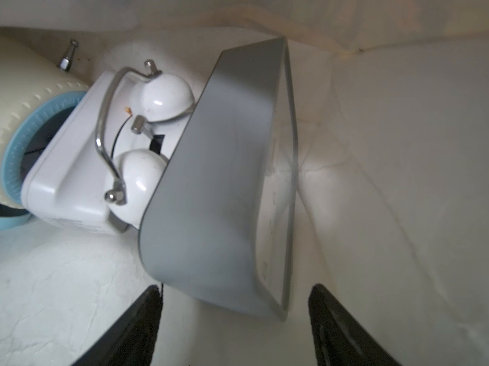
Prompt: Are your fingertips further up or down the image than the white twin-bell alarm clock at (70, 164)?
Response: In the image, the fingertips appear further down.

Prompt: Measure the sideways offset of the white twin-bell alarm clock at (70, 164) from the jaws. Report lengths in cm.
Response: Roughly 7.8 centimetres to the left for the white twin-bell alarm clock at (70, 164).

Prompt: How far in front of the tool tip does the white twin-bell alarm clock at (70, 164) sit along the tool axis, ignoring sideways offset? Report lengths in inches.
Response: Roughly 1.1 inches ahead of the tips.

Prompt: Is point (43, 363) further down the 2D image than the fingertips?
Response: Yes.

